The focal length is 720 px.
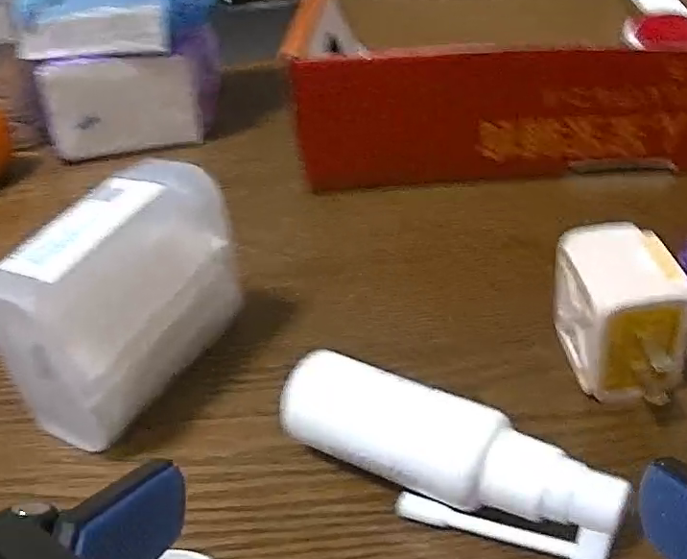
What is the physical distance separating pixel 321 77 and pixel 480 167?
0.292 feet

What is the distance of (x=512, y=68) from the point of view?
0.312 m

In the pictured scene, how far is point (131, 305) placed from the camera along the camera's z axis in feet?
0.712

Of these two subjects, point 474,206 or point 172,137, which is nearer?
point 474,206

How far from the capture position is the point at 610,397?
211mm

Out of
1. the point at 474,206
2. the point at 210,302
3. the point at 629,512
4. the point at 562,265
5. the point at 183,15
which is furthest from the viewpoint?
the point at 183,15

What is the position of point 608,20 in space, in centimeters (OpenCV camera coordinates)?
(20.2, -20.3, 50.5)

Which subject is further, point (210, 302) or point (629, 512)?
point (210, 302)

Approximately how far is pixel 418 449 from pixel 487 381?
0.192 feet

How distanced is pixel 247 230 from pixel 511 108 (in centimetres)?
13.6

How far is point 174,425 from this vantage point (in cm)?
22.8

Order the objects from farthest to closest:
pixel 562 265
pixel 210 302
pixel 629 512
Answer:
1. pixel 210 302
2. pixel 562 265
3. pixel 629 512

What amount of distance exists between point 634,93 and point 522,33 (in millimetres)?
227

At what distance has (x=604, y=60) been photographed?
30.7 centimetres

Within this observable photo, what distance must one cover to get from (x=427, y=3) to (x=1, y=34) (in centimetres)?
30.8

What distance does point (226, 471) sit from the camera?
0.209 m

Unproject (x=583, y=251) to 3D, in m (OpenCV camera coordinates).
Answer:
(0.075, -0.009, 0.217)

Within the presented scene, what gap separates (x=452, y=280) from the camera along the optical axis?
28.1cm

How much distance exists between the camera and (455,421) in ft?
0.590

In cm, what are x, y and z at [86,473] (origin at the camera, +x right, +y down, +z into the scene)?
(-8.3, 6.1, 21.3)

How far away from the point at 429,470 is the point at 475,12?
16.74 inches

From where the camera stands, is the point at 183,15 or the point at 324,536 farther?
the point at 183,15

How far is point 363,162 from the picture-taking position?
345mm
